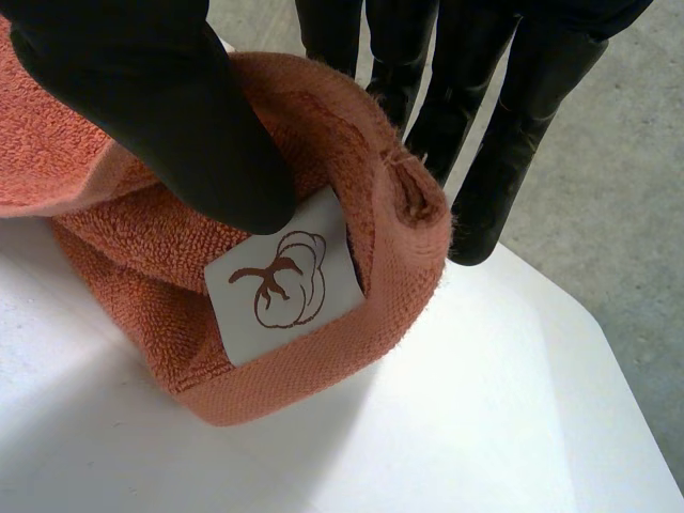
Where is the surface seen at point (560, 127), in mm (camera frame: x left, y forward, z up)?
(-299, 562, 168)

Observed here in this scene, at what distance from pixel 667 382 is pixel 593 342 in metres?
0.23

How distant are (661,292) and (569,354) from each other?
10.97 inches

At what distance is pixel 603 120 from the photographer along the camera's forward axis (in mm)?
543

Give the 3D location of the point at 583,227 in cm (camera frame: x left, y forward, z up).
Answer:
(-34.7, 59.3, 3.7)

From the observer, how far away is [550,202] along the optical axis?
59.6cm

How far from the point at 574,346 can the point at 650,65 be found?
0.36m

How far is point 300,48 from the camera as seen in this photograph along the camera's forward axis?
64.1cm

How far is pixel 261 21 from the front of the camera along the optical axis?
0.65 meters

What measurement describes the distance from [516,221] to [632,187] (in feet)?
0.49

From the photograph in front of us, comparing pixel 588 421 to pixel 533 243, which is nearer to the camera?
pixel 588 421

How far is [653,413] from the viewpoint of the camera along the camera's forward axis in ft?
2.10

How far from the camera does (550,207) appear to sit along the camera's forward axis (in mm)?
598

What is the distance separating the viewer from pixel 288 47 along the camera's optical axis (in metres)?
0.65

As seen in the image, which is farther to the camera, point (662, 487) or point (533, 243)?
point (533, 243)

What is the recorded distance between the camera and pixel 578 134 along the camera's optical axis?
557mm

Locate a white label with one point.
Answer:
(286, 289)

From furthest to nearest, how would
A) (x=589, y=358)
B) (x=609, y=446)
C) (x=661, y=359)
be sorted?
(x=661, y=359) → (x=589, y=358) → (x=609, y=446)
